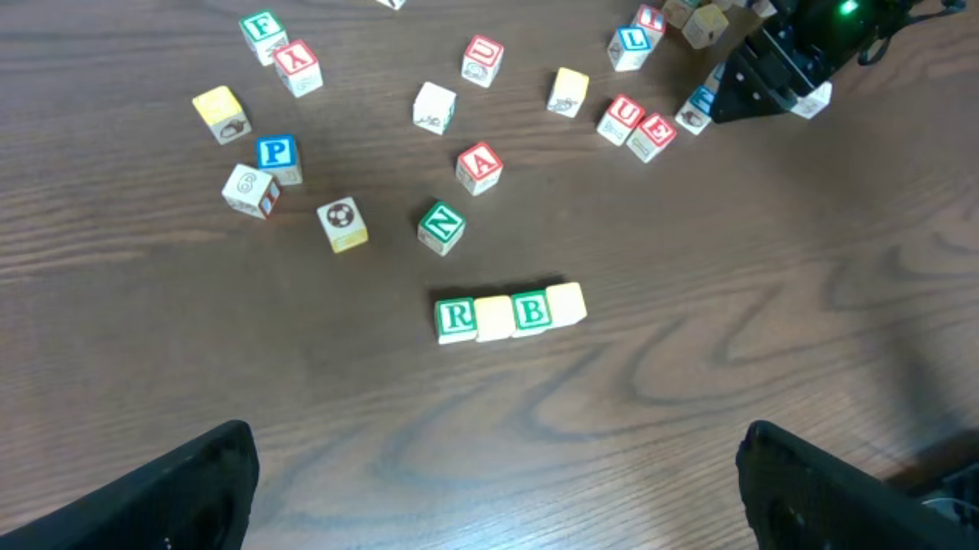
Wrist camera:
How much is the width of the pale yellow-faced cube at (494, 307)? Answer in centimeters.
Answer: 3.0 cm
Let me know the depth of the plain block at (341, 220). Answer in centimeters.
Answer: 40.0 cm
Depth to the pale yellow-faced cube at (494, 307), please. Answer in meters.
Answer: 0.398 m
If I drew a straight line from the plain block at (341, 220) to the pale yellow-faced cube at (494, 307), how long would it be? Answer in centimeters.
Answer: 14.1 cm
